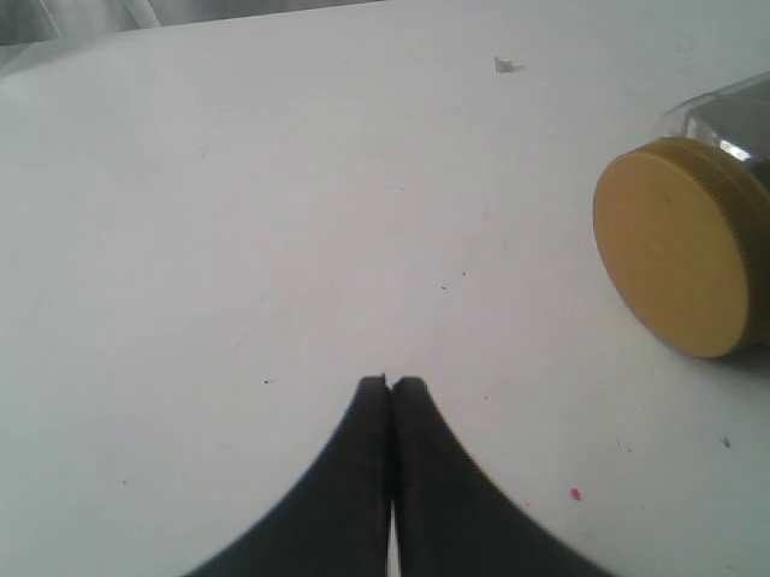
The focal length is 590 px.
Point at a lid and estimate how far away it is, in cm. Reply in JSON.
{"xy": [680, 210], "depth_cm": 22.5}
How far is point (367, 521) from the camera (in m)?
0.070
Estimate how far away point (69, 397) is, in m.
0.299
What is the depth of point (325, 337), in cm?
30.5
